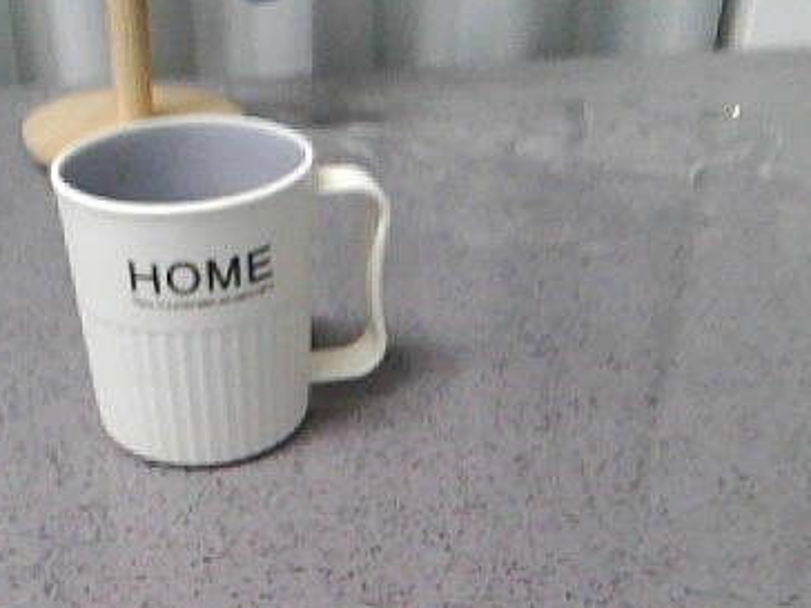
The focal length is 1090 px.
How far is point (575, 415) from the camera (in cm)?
38.7
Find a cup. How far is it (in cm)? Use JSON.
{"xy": [186, 210], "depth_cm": 31.2}
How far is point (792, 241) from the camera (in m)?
0.49
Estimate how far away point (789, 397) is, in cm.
39.0
